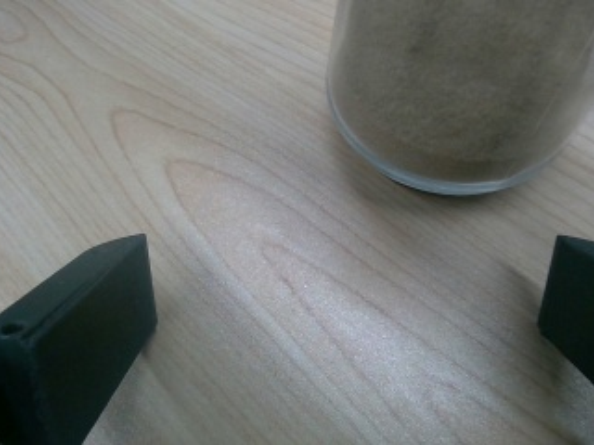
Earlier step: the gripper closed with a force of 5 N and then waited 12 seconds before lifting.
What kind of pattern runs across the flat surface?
Wood grain

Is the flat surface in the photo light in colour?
Yes, it is.

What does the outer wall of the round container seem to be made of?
It seems to be made of clear glass or plastic.

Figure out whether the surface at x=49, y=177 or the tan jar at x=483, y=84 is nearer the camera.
tan jar at x=483, y=84

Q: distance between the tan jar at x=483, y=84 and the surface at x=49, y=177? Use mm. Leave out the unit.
91

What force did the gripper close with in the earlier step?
5 N

